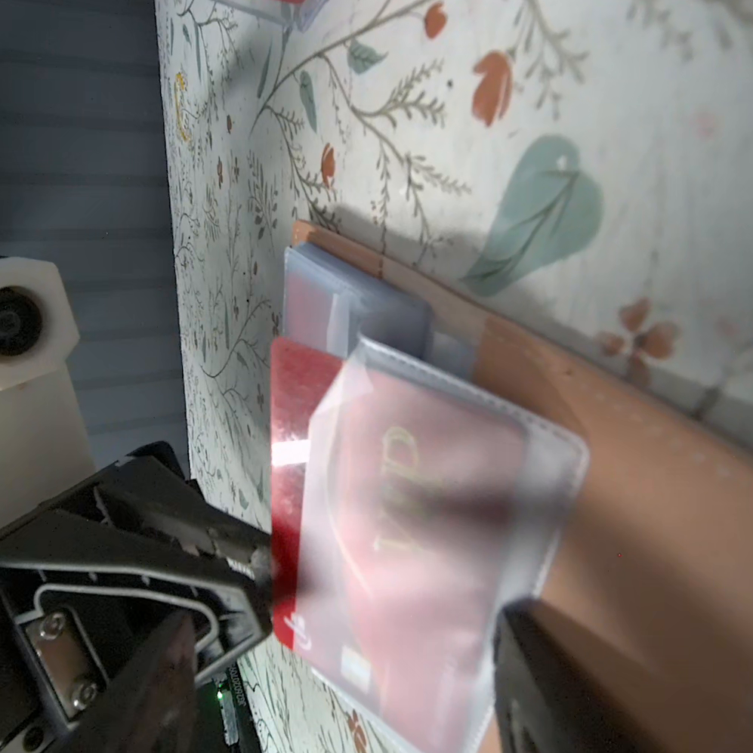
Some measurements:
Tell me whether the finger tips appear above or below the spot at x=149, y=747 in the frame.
Above.

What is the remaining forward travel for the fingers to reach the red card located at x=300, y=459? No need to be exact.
Approx. 3 centimetres.

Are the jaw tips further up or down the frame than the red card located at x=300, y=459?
Down.

